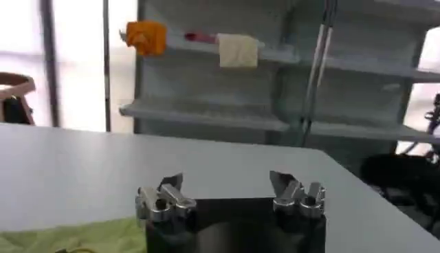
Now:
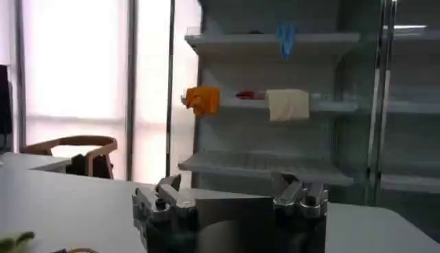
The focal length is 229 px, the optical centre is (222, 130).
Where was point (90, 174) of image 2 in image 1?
[1, 119]
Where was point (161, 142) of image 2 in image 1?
[94, 84]
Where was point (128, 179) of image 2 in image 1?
[55, 125]
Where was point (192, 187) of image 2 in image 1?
[136, 132]
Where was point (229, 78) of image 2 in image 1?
[174, 15]
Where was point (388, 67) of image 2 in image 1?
[331, 24]
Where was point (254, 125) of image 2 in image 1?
[201, 71]
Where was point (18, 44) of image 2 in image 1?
out of view
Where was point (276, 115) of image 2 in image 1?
[226, 61]
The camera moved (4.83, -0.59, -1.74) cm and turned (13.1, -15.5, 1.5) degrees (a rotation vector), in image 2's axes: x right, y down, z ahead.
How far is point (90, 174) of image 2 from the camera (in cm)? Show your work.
Match in image 1: (1, 119)
Lens distortion: small
Corrected for the turn = (1, 119) rotated by (-13.1, 15.5, -1.5) degrees = (96, 173)
Parallax in x = 96 - 90 = 6 px, too small to triangulate
Depth by eye: about 155.4 cm
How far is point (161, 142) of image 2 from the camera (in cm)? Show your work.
Match in image 1: (94, 84)
Lens distortion: small
Corrected for the turn = (94, 84) rotated by (-13.1, 15.5, -1.5) degrees = (167, 141)
Parallax in x = 167 - 161 = 6 px, too small to triangulate
Depth by eye: about 192.2 cm
